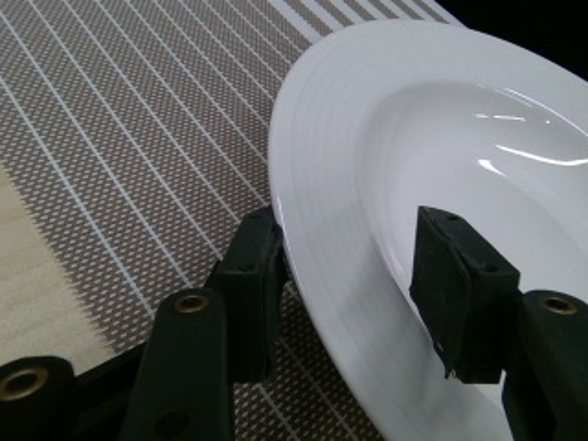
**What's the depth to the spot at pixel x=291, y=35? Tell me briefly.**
Close to 8.5 inches.

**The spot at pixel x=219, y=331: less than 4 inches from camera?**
Yes.

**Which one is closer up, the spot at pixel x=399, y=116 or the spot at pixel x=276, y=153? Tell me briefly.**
Should be the spot at pixel x=276, y=153.

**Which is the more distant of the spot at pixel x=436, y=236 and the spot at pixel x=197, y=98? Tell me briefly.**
The spot at pixel x=197, y=98, by depth.

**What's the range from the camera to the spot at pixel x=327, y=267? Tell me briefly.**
Looks like 3.5 inches.

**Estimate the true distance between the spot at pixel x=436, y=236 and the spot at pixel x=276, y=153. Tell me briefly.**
About 1.7 inches apart.

